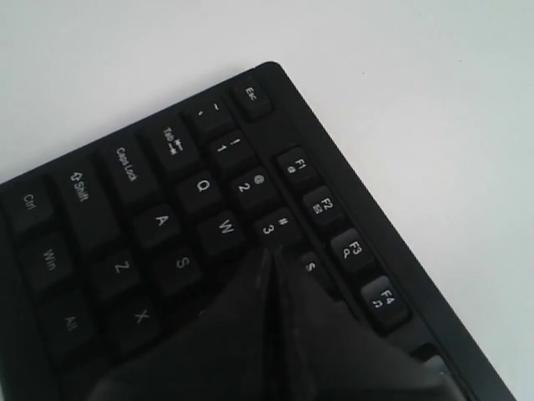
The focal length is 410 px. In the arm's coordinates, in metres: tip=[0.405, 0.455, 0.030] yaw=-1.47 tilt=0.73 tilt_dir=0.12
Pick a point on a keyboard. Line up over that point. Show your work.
Keyboard: pixel (125, 234)
Where the gripper would land: (269, 311)
Error right in the image ≈ -0.054 m
Error up in the image ≈ 0.025 m
Image right, in the arm's axes = (cos(yaw), sin(yaw)) = (cos(-1.47), sin(-1.47)) = (0.101, -0.995)
Image up, in the arm's axes = (-sin(yaw), cos(yaw)) = (0.995, 0.101)
Move = error right × image right + error up × image up = -0.054 × (0.101, -0.995) + 0.025 × (0.995, 0.101) = (0.019, 0.056) m
New position = tip + move = (0.405, 0.455) + (0.019, 0.056) = (0.424, 0.511) m
Length of the move = √(0.019² + 0.056²) = 0.059 m
Lined up to begin with (within 0.02 m)? 0.059 ≥ 0.02, so no
